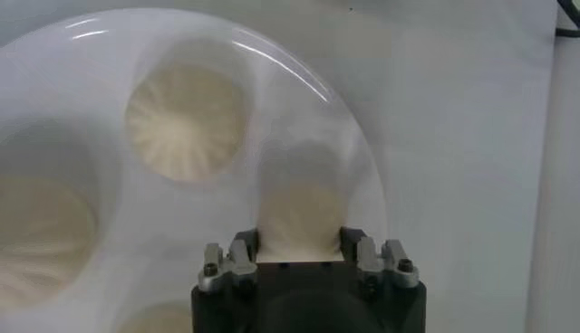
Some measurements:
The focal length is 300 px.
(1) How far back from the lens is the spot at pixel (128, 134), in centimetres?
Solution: 21.1cm.
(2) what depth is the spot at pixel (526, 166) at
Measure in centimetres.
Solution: 32.1cm.
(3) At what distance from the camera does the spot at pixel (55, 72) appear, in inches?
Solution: 7.4in.
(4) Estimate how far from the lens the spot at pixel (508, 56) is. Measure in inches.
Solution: 12.3in.
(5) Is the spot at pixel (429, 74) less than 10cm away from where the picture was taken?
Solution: No.
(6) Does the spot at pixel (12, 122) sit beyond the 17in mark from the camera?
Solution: No.
